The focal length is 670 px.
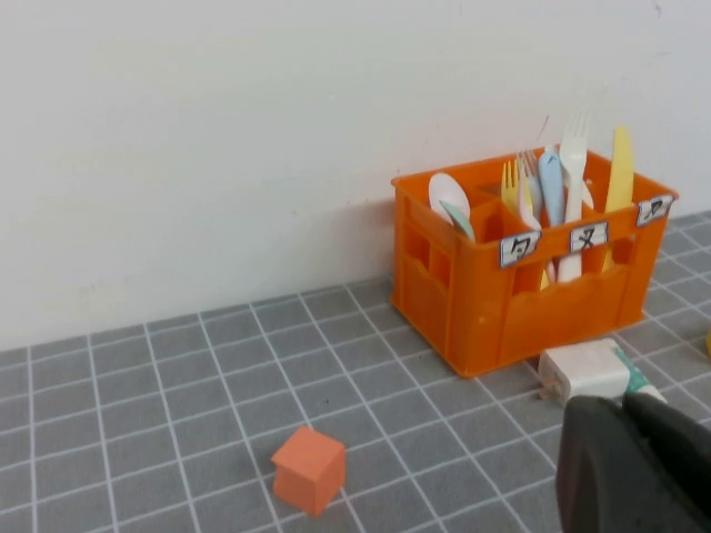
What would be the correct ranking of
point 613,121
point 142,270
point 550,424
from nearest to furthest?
1. point 550,424
2. point 142,270
3. point 613,121

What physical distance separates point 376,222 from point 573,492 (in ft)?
1.922

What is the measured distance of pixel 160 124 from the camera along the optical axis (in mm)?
559

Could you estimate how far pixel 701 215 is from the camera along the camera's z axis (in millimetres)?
836

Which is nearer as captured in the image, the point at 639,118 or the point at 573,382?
the point at 573,382

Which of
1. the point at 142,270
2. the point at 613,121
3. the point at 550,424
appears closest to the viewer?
the point at 550,424

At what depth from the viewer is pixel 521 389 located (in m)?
0.566

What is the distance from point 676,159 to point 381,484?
0.548 meters

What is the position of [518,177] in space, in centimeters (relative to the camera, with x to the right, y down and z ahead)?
(14.3, -8.5, 57.7)

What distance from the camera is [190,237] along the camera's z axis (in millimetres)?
620

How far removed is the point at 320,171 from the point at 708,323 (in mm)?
398

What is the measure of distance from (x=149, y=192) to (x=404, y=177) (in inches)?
8.88

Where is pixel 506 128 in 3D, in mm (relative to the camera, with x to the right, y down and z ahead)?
(156, -150, 680)

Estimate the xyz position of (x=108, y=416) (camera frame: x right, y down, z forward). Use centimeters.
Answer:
(-19.3, 11.2, 53.7)

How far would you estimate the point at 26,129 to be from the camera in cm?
52.6

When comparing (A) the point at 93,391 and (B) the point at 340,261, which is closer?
(A) the point at 93,391

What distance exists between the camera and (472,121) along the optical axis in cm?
66.2

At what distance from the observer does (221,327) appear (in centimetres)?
63.8

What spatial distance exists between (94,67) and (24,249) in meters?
0.168

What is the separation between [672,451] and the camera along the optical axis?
9.1 cm

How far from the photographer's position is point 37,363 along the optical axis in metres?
0.594

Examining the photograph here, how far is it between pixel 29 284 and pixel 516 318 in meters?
0.420
